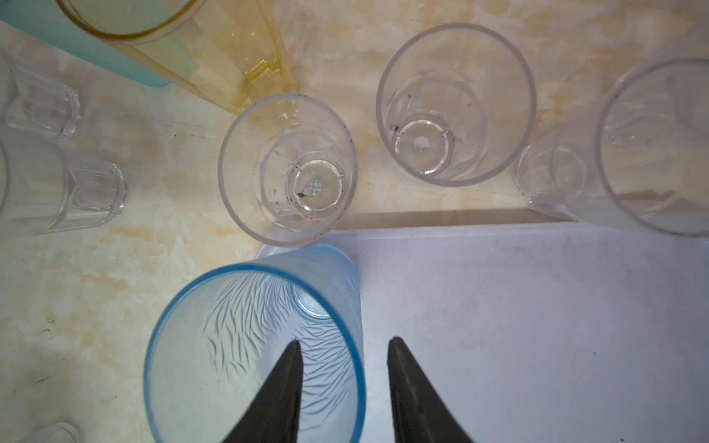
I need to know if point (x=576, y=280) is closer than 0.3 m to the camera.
yes

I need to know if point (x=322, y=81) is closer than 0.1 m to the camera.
no

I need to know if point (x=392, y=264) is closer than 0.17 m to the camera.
no

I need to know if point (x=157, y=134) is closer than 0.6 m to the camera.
yes

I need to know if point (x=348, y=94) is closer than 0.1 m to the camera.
no

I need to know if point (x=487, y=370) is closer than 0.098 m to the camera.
no

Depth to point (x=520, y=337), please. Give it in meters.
0.208

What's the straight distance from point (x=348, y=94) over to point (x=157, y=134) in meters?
0.196

